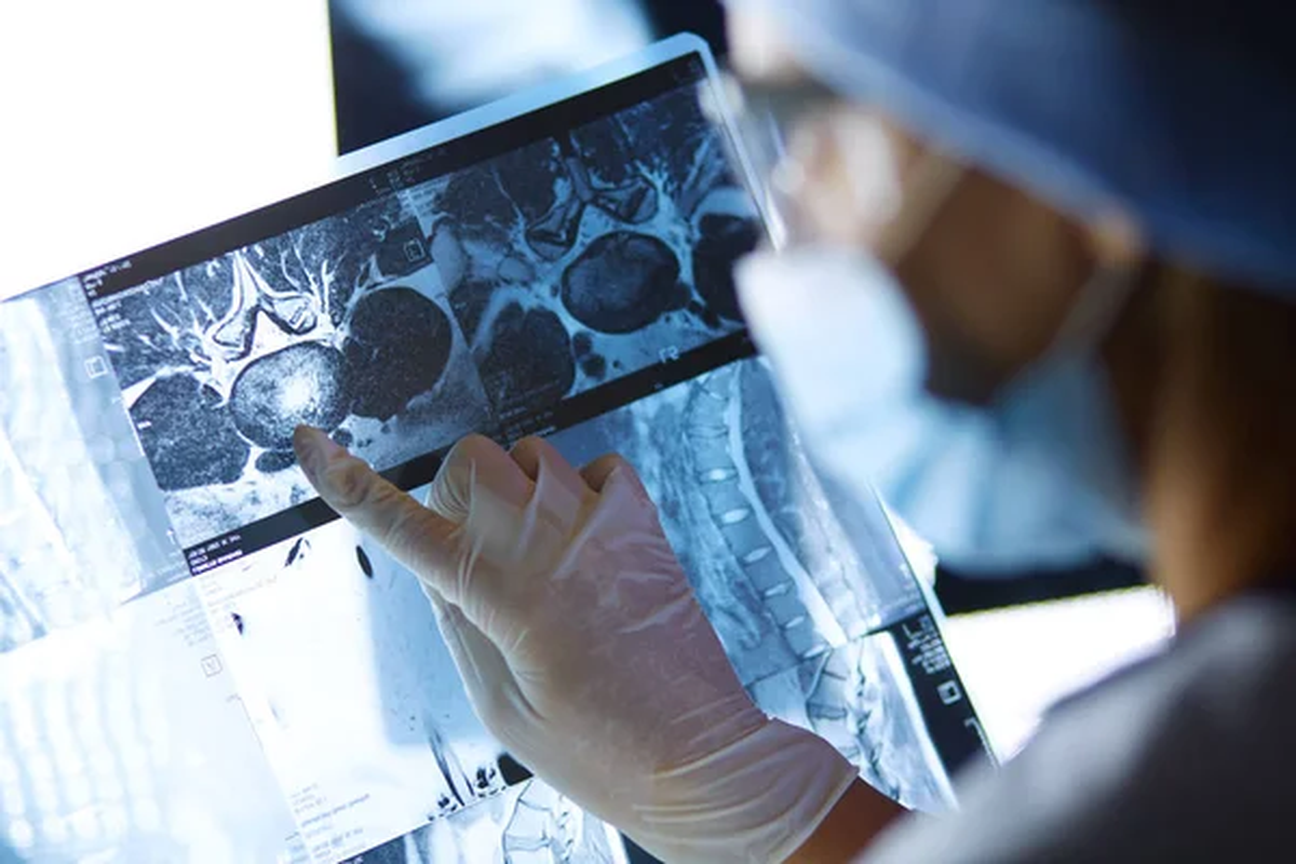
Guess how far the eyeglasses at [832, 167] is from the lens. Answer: 561 millimeters
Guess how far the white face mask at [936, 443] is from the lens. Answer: 627 millimeters
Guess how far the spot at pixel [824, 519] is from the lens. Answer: 767 millimeters
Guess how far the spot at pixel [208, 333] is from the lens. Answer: 732 millimeters
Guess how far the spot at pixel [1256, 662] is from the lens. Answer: 520 millimeters
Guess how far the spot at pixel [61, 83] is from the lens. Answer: 741 millimeters
